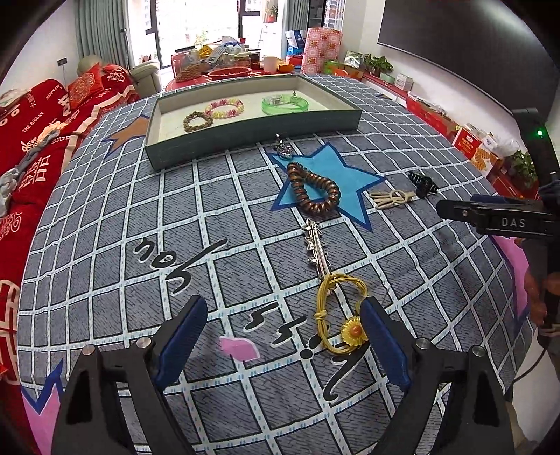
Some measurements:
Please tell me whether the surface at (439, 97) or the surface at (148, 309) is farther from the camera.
The surface at (439, 97) is further.
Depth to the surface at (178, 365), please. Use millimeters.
Close to 70 mm.
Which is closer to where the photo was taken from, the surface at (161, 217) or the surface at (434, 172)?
The surface at (161, 217) is the nearer one.
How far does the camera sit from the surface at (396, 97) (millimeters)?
1485 mm.
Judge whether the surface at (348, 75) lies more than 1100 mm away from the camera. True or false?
True.
